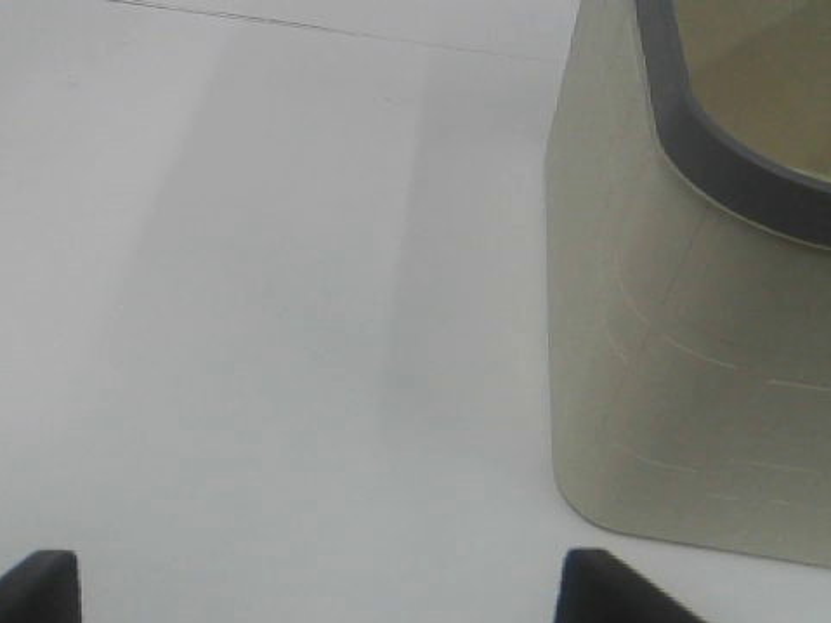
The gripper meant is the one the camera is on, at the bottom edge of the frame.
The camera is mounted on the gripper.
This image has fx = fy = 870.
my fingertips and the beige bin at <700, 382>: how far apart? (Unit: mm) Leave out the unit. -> 238
